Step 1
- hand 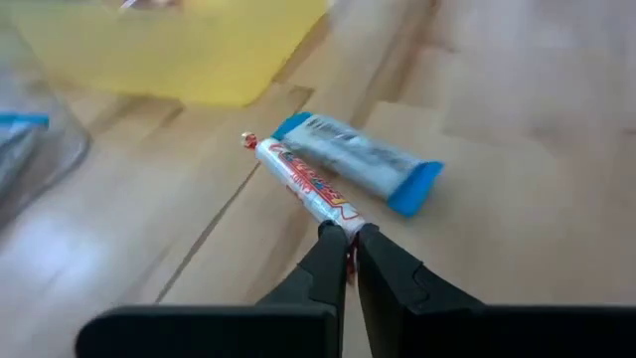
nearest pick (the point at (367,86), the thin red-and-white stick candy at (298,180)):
the thin red-and-white stick candy at (298,180)
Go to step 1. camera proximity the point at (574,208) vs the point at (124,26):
the point at (574,208)
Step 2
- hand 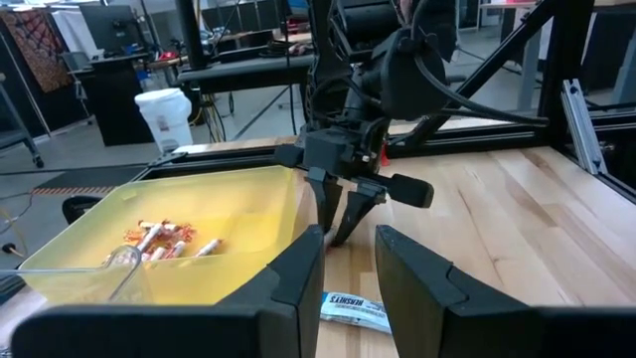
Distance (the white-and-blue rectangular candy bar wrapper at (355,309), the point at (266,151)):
17 inches
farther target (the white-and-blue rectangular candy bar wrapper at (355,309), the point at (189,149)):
the point at (189,149)
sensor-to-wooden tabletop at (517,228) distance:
14 inches
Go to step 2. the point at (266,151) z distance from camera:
25 inches
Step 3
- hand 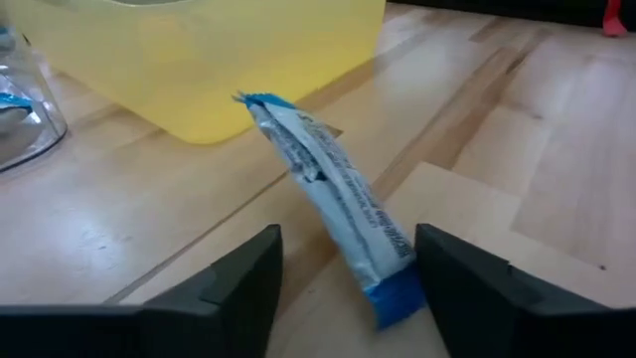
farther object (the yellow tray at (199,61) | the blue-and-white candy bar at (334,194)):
the yellow tray
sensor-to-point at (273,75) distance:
6 inches
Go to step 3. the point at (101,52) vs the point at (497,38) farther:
the point at (497,38)
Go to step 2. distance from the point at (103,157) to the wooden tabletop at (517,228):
168 inches
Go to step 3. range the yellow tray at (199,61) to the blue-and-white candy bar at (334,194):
3 inches
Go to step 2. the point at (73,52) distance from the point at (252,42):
200 inches
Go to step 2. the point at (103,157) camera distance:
143 inches
